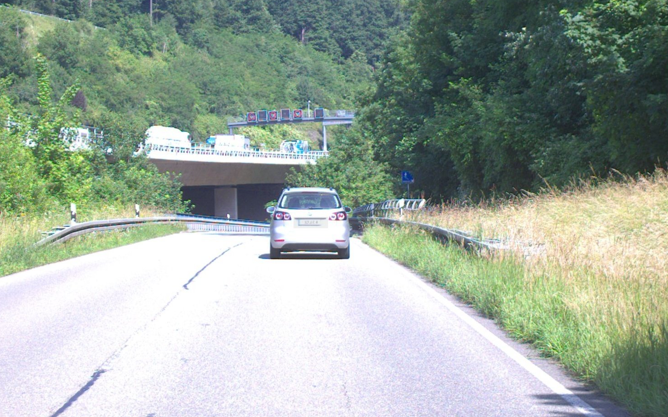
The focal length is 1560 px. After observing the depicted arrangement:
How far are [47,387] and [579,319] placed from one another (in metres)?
5.09

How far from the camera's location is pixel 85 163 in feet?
224

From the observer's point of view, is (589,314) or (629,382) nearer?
(629,382)

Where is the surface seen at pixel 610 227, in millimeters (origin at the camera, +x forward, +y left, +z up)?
(25672, -4536, -310)

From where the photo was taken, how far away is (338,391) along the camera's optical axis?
459 inches

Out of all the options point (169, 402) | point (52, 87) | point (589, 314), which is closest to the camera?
point (169, 402)

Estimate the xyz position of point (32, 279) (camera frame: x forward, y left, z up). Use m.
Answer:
(25.17, 4.89, -1.15)

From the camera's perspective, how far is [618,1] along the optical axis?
38.4 m

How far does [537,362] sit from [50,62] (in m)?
51.0

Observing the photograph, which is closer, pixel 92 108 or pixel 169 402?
pixel 169 402

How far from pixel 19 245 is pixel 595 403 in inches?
825

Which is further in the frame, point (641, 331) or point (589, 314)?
point (589, 314)

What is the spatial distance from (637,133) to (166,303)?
21.6 m

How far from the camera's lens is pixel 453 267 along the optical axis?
2384cm

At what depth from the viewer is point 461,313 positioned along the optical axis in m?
18.5

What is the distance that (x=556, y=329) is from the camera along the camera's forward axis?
14384 millimetres

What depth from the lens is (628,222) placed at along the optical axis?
25720 millimetres

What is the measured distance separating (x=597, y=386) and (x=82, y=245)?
2743cm

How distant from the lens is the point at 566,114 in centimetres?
4846

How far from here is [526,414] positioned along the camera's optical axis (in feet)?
34.7

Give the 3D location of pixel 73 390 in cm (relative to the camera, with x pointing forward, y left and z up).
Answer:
(1157, 194, -135)

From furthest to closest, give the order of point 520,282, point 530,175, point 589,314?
point 530,175 > point 520,282 > point 589,314

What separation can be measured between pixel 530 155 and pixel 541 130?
80.2 inches
